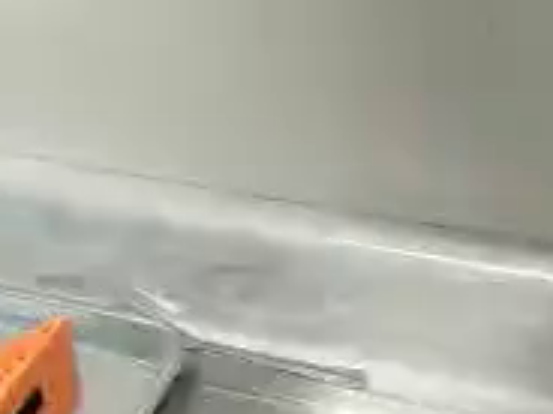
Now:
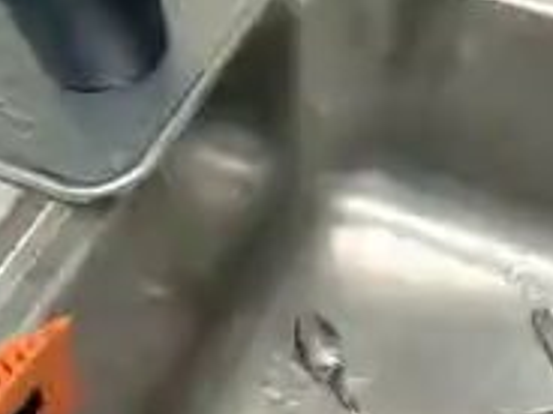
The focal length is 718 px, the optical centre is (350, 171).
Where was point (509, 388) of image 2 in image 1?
out of view
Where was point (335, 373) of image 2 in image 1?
out of view
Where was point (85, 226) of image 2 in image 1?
out of view
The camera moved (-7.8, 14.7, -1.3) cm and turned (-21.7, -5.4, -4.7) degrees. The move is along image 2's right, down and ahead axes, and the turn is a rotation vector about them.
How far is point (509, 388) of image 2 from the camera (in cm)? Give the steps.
Match in image 1: out of view, so can't triangulate
Estimated depth ≈ 50.3 cm
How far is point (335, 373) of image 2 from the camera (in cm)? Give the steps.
Match in image 1: out of view, so can't triangulate
Estimated depth ≈ 50.6 cm
